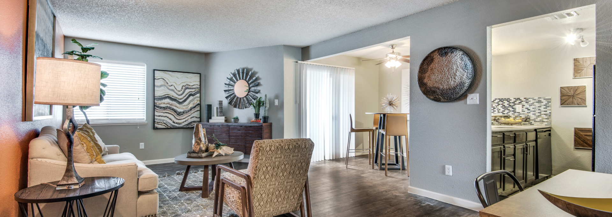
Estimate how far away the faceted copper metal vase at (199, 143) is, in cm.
325.6
